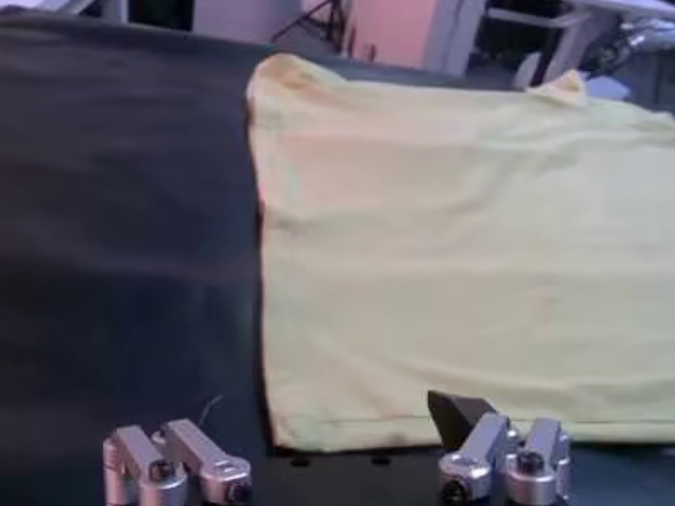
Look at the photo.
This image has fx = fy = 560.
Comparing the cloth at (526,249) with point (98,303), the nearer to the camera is point (98,303).
